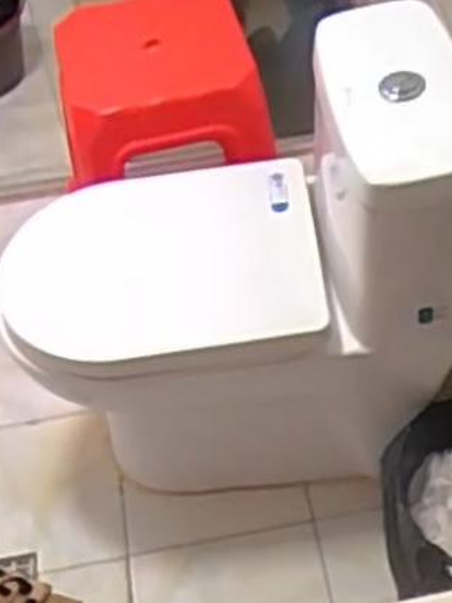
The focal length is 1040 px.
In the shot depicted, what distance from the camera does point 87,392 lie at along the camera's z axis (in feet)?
4.101

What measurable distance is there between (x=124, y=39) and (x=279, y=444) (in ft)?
1.951

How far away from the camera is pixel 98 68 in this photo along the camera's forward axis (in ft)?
4.839

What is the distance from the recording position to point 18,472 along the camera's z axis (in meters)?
1.513

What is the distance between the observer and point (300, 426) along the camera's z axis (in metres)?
1.368

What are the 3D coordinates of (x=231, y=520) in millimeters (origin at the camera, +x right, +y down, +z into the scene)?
(7, 307, 1444)

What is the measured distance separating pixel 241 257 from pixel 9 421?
493 millimetres

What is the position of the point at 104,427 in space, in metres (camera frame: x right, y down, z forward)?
(-0.170, 0.178, 1.478)

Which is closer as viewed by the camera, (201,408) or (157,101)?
(201,408)

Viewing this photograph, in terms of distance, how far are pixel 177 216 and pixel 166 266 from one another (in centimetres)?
7.9

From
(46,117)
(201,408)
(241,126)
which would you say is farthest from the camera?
(46,117)

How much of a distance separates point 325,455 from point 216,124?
1.531 ft

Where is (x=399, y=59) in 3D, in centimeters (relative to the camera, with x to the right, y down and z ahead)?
(19.0, -26.3, 114.5)

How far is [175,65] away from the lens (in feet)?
4.758

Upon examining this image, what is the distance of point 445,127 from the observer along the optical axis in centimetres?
109.4

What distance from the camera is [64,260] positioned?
1.306 metres

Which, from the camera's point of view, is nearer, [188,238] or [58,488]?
[188,238]

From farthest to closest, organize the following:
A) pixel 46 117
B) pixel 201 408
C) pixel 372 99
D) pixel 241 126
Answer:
pixel 46 117 → pixel 241 126 → pixel 201 408 → pixel 372 99

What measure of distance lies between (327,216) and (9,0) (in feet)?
2.984

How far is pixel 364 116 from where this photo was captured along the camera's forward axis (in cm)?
114.1

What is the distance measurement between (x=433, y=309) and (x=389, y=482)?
0.764 ft

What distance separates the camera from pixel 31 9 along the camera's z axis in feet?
6.126
